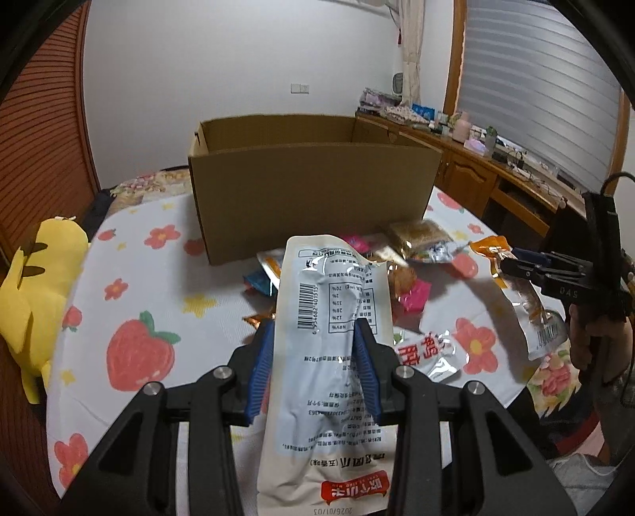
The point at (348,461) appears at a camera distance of 0.082 metres.
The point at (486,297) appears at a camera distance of 0.245 metres.
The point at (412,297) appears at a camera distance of 0.206 metres.
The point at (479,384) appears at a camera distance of 0.062 metres.
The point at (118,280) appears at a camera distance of 0.217 metres.
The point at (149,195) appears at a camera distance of 0.898 metres.
